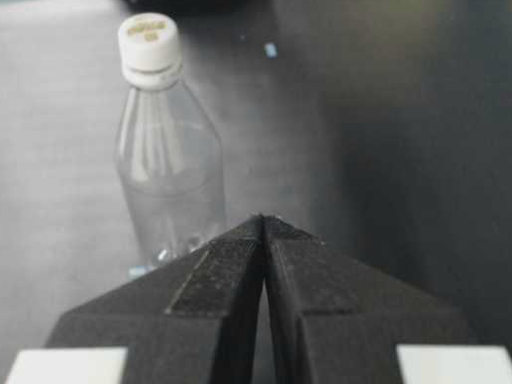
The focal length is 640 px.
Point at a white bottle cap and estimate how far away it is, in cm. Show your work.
Position in the image: (147, 36)
Edges: (145, 13), (154, 88)
Size in pixels = √((154 - 145)² + (88 - 13)²) = 76 px
Real size ≈ 4.2 cm
Distance = focal length · real size / size in pixels = 640 · 4.2 / 76 = 35.4 cm
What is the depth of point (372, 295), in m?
0.095
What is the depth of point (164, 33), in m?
0.338
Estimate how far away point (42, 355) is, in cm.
7.6
